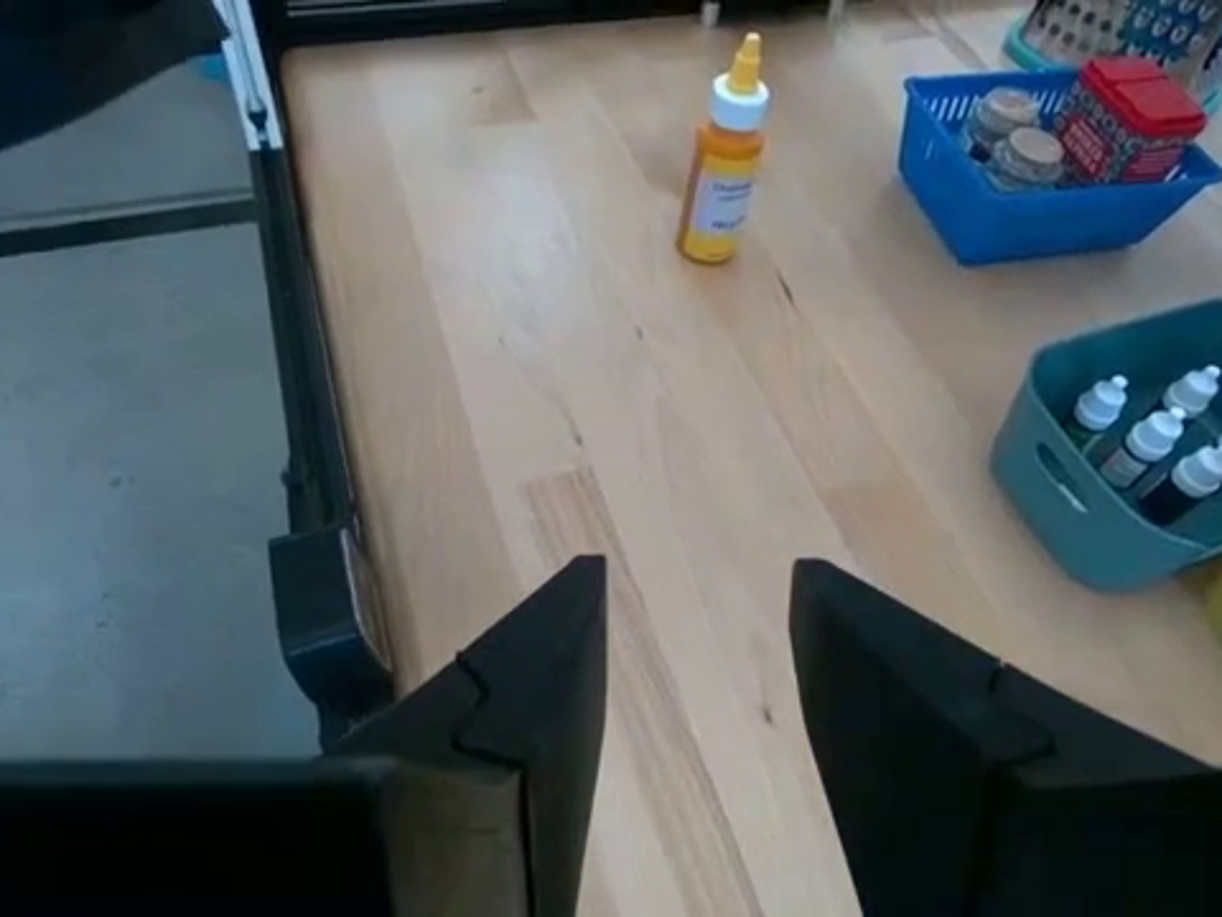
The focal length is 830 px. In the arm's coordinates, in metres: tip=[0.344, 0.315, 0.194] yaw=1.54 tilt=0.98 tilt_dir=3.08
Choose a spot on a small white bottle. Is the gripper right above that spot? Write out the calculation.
Small white bottle: pixel (1157, 431)
Spot straight below the gripper: (626, 867)
Offset right in the image ≈ 0.229 m
Offset up in the image ≈ 0.170 m
Image right, in the arm's axes = (cos(yaw), sin(yaw)) = (cos(1.54), sin(1.54)) = (0.031, 1.000)
Image up, in the arm's axes = (-sin(yaw), cos(yaw)) = (-1.000, 0.031)
Move = offset right × image right + offset up × image up = 0.229 × (0.031, 1.000) + 0.170 × (-1.000, 0.031) = (-0.163, 0.234) m
Goal = tip + move = (0.344, 0.315) + (-0.163, 0.234) = (0.181, 0.549) m
Length of the move = √((-0.163)² + 0.234²) = 0.285 m
Lined up (within 0.02 m)? 0.285 ≥ 0.02, so no
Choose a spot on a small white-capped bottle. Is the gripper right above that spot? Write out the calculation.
Small white-capped bottle: pixel (1197, 480)
Spot straight below the gripper: (626, 867)
Offset right in the image ≈ 0.244 m
Offset up in the image ≈ 0.151 m
Image right, in the arm's axes = (cos(yaw), sin(yaw)) = (cos(1.54), sin(1.54)) = (0.031, 1.000)
Image up, in the arm's axes = (-sin(yaw), cos(yaw)) = (-1.000, 0.031)
Move = offset right × image right + offset up × image up = 0.244 × (0.031, 1.000) + 0.151 × (-1.000, 0.031) = (-0.143, 0.249) m
Goal = tip + move = (0.344, 0.315) + (-0.143, 0.249) = (0.201, 0.564) m
Length of the move = √((-0.143)² + 0.249²) = 0.287 m
Lined up (within 0.02 m)? 0.287 ≥ 0.02, so no
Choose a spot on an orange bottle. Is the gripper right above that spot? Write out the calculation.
Orange bottle: pixel (726, 138)
Spot straight below the gripper: (626, 867)
Offset right in the image ≈ 0.042 m
Offset up in the image ≈ 0.303 m
Image right, in the arm's axes = (cos(yaw), sin(yaw)) = (cos(1.54), sin(1.54)) = (0.031, 1.000)
Image up, in the arm's axes = (-sin(yaw), cos(yaw)) = (-1.000, 0.031)
Move = offset right × image right + offset up × image up = 0.042 × (0.031, 1.000) + 0.303 × (-1.000, 0.031) = (-0.302, 0.051) m
Goal = tip + move = (0.344, 0.315) + (-0.302, 0.051) = (0.042, 0.366) m
Length of the move = √((-0.302)² + 0.051²) = 0.306 m
Lined up (within 0.02 m)? 0.306 ≥ 0.02, so no
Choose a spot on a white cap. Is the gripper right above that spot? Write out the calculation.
White cap: pixel (1101, 403)
Spot straight below the gripper: (626, 867)
Offset right in the image ≈ 0.209 m
Offset up in the image ≈ 0.186 m
Image right, in the arm's axes = (cos(yaw), sin(yaw)) = (cos(1.54), sin(1.54)) = (0.031, 1.000)
Image up, in the arm's axes = (-sin(yaw), cos(yaw)) = (-1.000, 0.031)
Move = offset right × image right + offset up × image up = 0.209 × (0.031, 1.000) + 0.186 × (-1.000, 0.031) = (-0.180, 0.215) m
Goal = tip + move = (0.344, 0.315) + (-0.180, 0.215) = (0.164, 0.530) m
Length of the move = √((-0.180)² + 0.215²) = 0.280 m
Lined up (within 0.02 m)? 0.280 ≥ 0.02, so no
